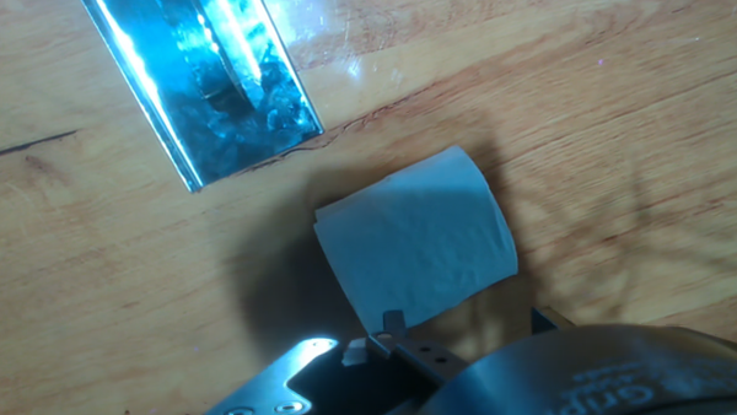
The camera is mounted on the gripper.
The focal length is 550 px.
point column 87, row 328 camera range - 16 in.
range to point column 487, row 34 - 16 in.
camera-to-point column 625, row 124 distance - 17 in.
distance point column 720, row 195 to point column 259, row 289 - 15 in.
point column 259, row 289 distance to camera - 17 in.
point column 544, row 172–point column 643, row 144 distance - 3 in.
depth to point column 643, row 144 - 17 in.
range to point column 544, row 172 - 17 in.
